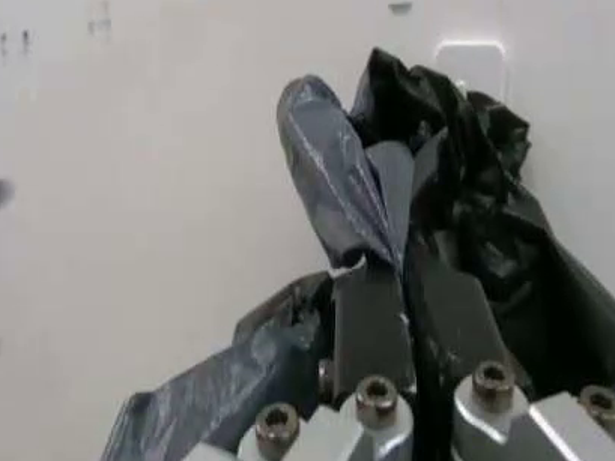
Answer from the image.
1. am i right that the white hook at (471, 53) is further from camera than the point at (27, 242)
no
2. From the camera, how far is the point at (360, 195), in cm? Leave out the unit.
12.9
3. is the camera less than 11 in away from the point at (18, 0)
no
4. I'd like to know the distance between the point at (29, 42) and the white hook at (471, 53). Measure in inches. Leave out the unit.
16.3
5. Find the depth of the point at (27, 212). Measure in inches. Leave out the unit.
20.0
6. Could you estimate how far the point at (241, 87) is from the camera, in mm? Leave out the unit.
407
